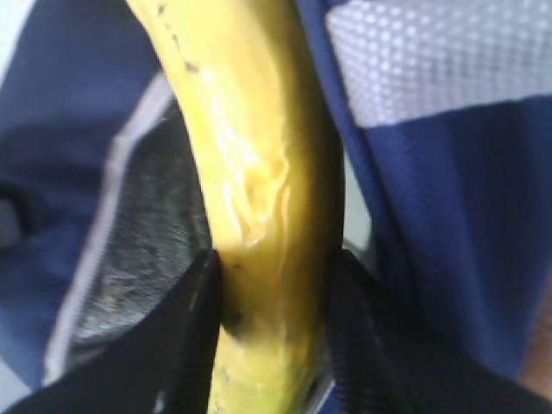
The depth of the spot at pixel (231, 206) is 3.6 inches.
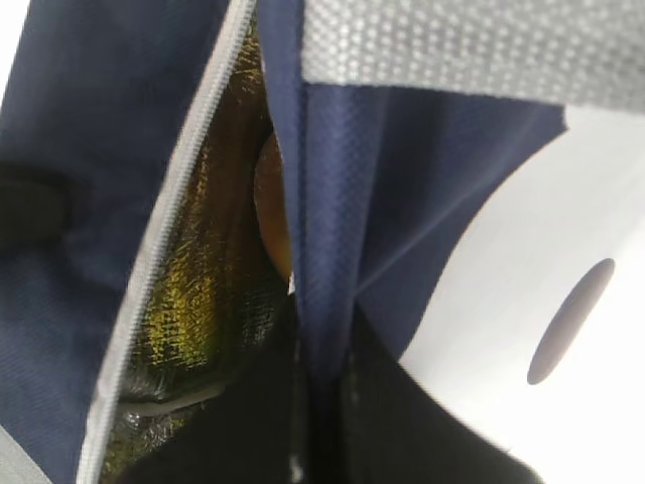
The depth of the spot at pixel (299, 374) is 3.2 inches.
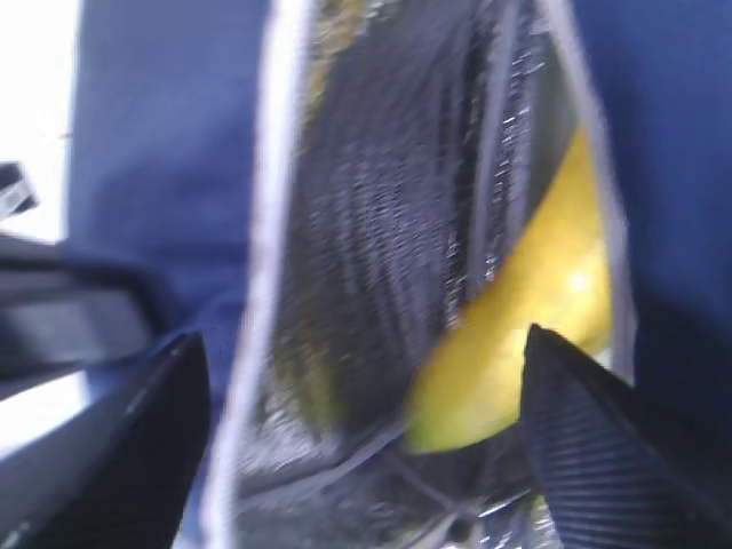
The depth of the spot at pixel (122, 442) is 3.2 inches.
